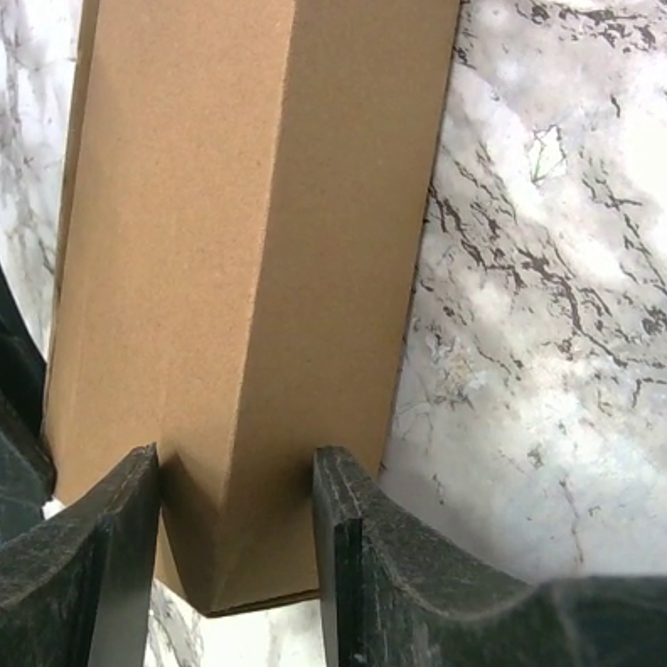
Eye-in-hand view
Query: Exercise: find the lateral displacement from the fingertips to the box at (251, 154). Reply in plain English.
Result: Around 0.4 cm right.
Query: how much further forward from the gripper tips to the box
Reply in plain English.
Result: It's 3.3 cm.
